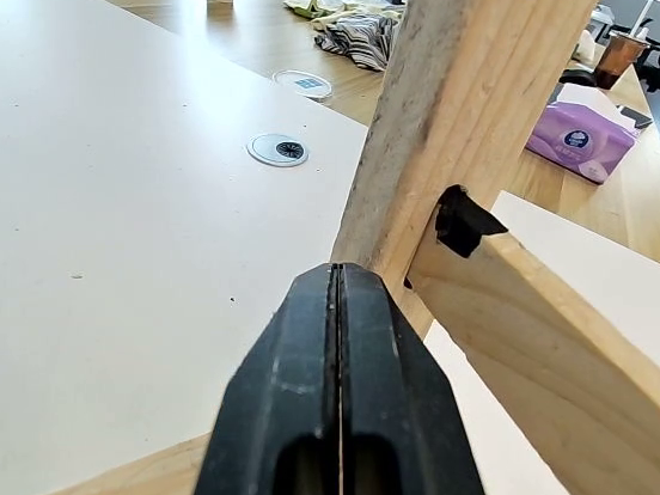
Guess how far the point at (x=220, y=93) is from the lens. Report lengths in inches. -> Around 18.1 inches.
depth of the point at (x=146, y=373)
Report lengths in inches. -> Around 7.3 inches.
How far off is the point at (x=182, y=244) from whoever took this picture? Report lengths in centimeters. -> Around 26.1 centimeters.
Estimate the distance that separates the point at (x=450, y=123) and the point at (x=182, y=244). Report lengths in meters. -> Around 0.220 meters.
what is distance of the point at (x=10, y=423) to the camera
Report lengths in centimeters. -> Around 15.7 centimeters.
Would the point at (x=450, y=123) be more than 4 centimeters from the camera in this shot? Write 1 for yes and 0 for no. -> 1
